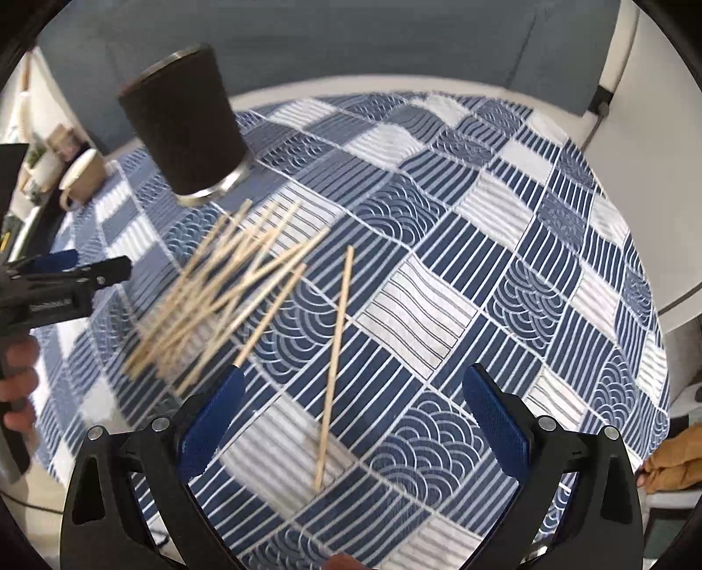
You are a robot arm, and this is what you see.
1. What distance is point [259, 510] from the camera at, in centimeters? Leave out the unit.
14.0
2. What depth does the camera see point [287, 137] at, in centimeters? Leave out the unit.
30.1
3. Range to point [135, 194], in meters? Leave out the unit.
0.282
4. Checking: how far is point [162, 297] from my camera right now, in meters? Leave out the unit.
0.213
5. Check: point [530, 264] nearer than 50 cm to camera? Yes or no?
Yes.
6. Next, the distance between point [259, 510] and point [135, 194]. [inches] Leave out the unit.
16.3
